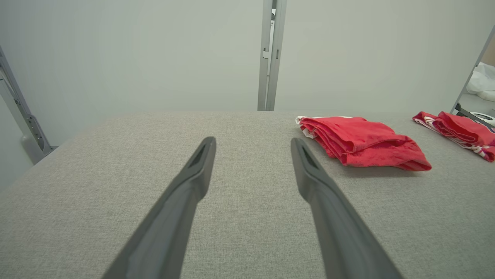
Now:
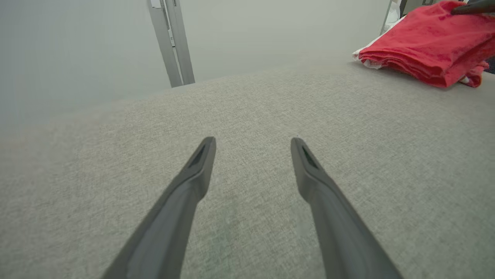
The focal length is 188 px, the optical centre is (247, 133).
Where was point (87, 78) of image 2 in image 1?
[210, 92]
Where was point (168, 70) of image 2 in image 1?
[259, 97]
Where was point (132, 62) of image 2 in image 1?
[238, 88]
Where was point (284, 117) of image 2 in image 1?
hidden
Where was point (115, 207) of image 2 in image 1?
[245, 153]
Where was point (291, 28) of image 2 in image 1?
[362, 84]
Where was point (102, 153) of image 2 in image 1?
[237, 133]
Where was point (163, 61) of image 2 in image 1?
[258, 91]
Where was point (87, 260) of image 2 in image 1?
[237, 164]
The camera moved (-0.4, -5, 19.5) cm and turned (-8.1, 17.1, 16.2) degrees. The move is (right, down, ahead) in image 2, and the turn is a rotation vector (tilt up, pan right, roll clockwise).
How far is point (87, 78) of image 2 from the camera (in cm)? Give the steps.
Match in image 1: (210, 92)
Lens distortion: too large to triangulate
Depth by eye ≈ 49.3 cm
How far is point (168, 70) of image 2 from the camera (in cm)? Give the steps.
Match in image 1: (259, 97)
Lens distortion: small
Corrected for the turn = (259, 97) rotated by (8.1, -17.1, -16.2) degrees = (187, 73)
Parallax in x = 187 - 168 = 19 px
Pixels from centre = 187 - 247 = -60 px
Depth = (focal length × move right - pixels from centre × move ahead) / parallax = (188 × (-0.4) - (-60) × 19.5) / 19 = (-75.2 - (-1170)) / 19 = 1094.8 / 19 = 57.6 cm
